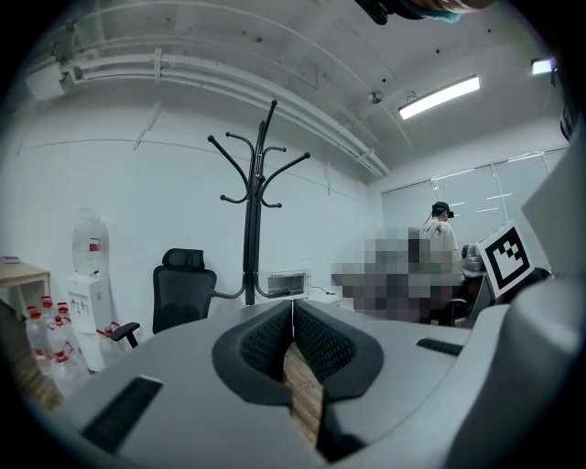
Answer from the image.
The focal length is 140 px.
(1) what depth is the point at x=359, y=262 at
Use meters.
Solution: 2.34 m
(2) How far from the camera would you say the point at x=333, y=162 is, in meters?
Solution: 2.30 m
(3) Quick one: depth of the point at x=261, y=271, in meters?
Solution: 1.04 m
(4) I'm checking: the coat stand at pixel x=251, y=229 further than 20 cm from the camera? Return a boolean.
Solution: true
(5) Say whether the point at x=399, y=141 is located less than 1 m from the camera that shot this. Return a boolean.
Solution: false
